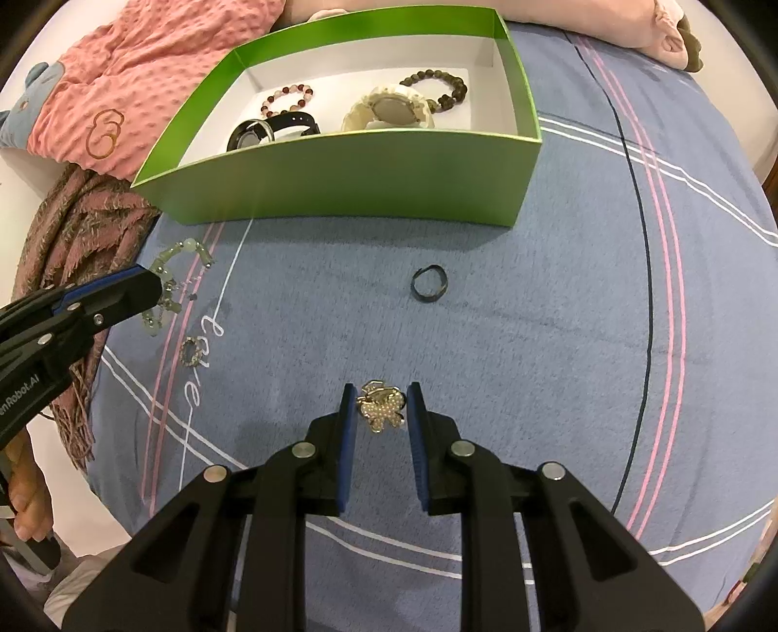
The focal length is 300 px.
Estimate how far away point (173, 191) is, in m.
0.164
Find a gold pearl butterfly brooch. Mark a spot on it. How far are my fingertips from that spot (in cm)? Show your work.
Where the fingertips would meet: pixel (387, 400), depth ~ 12.9 cm
Gold pearl butterfly brooch: pixel (382, 412), depth ~ 12.8 cm
Forward = object depth - fingertip depth = 12.8 - 12.9 = -0.1 cm
Right of the fingertips ~ -0.2 cm
Down from the fingertips ~ 0.6 cm
Total distance = sqrt(forward**2 + right**2 + down**2) = sqrt((-0.1)**2 + (-0.2)**2 + 0.6**2) = 0.6 cm
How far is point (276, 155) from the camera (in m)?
0.131
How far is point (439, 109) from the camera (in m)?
0.194
